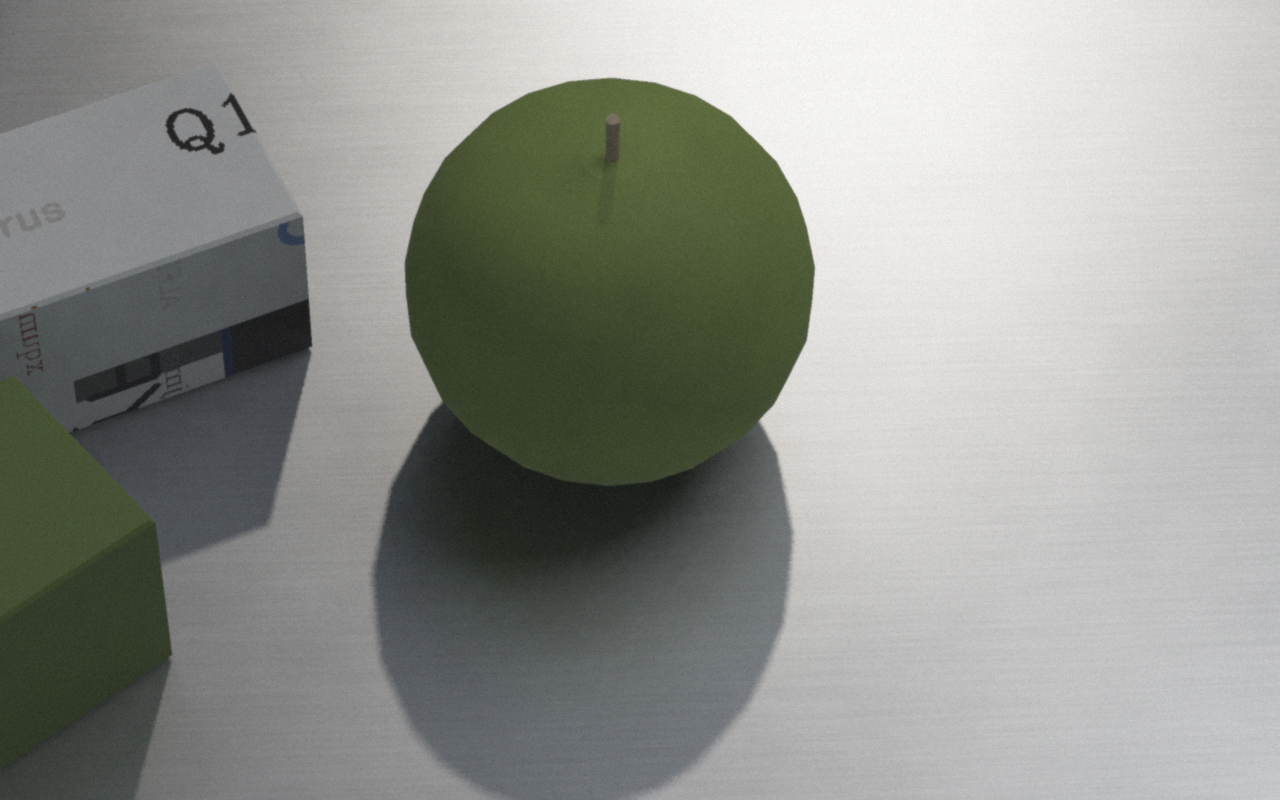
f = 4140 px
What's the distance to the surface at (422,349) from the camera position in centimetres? ~75.7 cm
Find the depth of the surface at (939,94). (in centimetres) ~84.2 cm
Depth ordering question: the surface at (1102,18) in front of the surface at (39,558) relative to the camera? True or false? False
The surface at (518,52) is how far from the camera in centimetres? ~84.7 cm
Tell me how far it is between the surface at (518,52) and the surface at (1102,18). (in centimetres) ~12.1 cm
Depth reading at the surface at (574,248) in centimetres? ~73.0 cm
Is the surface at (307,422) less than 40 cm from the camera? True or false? False
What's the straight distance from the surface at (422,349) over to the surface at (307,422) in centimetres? ~4.2 cm
